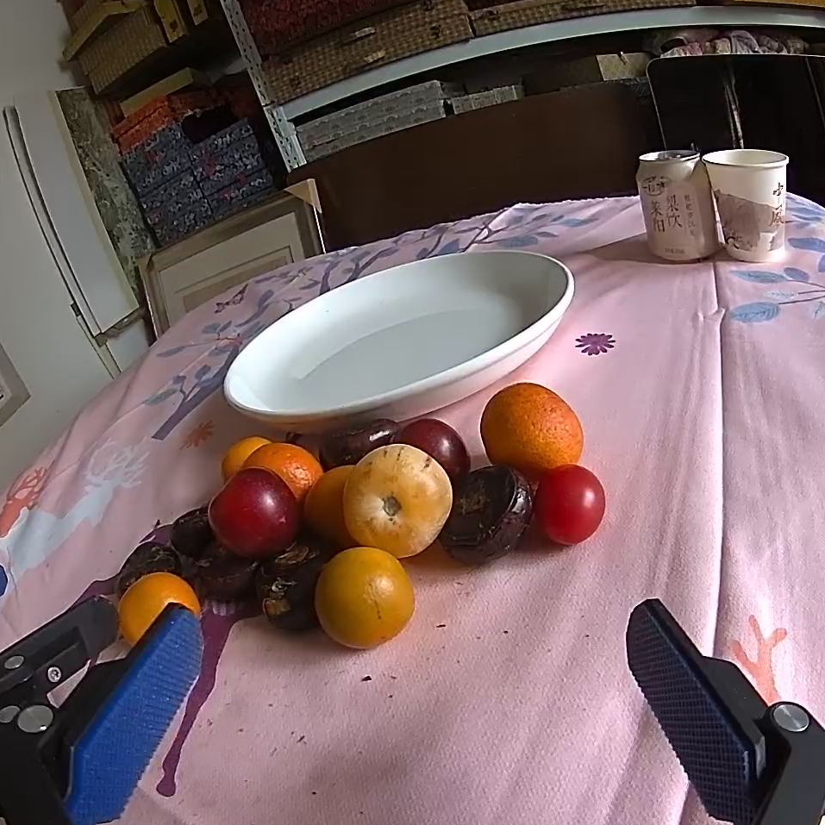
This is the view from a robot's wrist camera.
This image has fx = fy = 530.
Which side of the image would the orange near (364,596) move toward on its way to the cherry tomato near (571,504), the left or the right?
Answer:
right
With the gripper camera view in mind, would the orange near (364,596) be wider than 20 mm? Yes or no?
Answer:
yes
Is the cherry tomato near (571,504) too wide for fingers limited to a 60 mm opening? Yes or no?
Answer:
no
